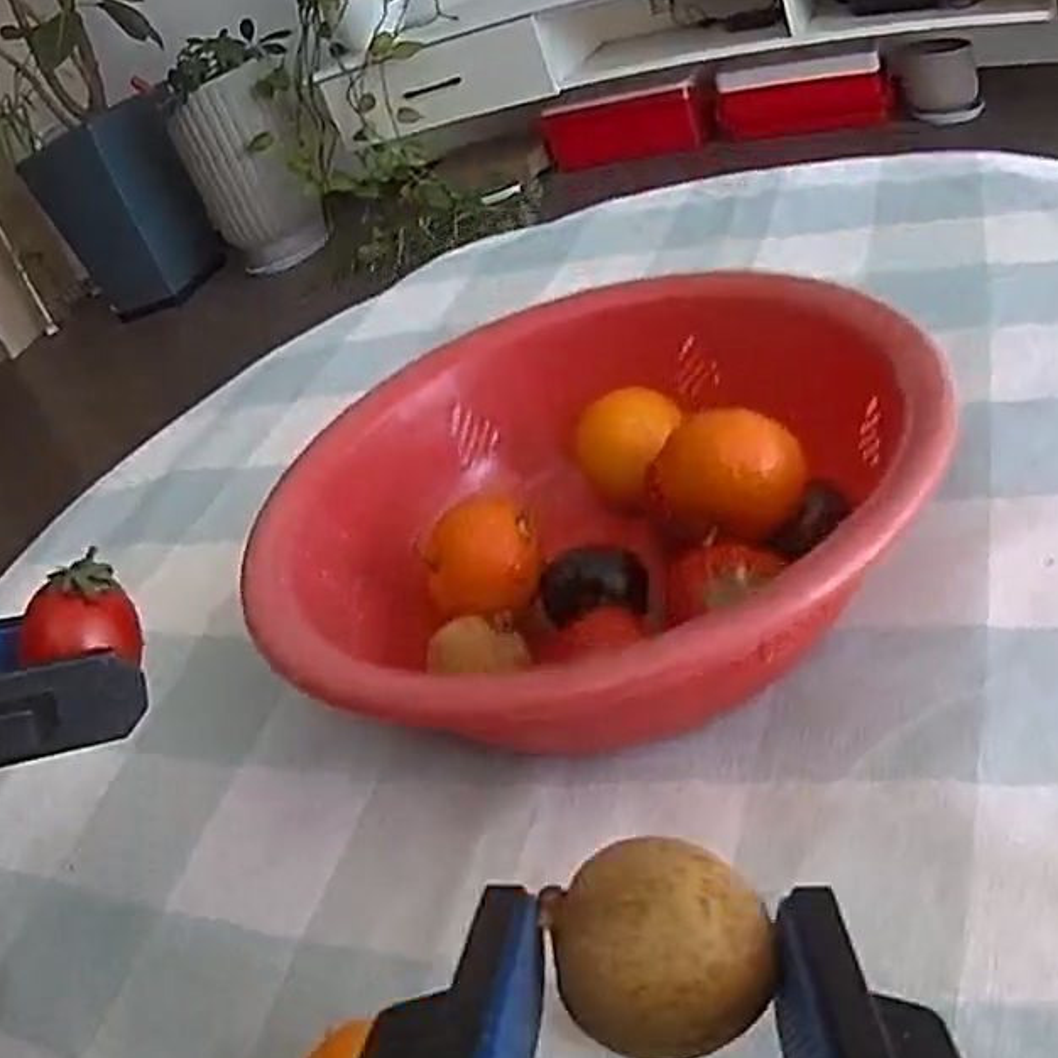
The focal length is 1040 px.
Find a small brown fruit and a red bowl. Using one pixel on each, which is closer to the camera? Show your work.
Small brown fruit: at (663, 935), depth ≈ 11.1 cm
Red bowl: at (484, 409), depth ≈ 34.3 cm
Comparison: 11.1 < 34.3
Closer: small brown fruit
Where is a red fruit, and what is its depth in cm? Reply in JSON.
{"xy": [80, 616], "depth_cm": 19.3}
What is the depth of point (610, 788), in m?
0.258
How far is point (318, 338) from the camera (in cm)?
52.9
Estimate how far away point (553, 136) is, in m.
2.034
